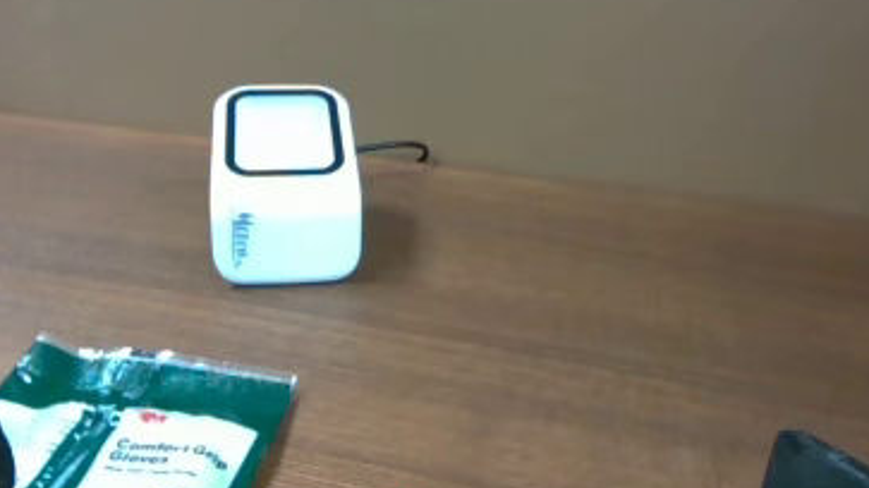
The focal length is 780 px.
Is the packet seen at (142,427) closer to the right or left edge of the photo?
Left.

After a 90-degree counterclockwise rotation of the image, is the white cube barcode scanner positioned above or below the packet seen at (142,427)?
Above.

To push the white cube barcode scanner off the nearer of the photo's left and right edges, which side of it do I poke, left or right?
Right.

